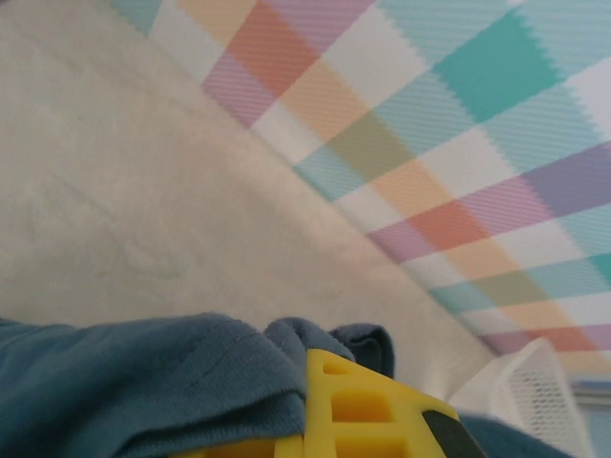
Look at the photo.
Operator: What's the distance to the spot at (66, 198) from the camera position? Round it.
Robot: I'd estimate 38 centimeters.
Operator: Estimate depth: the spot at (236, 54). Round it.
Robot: 46 centimeters.
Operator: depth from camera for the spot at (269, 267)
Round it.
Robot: It's roughly 50 centimeters from the lens.
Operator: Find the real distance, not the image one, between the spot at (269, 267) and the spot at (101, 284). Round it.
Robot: It comes to 20 centimeters.
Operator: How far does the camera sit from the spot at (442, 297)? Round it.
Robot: It's roughly 71 centimeters from the lens.
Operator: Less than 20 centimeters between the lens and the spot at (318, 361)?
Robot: Yep.
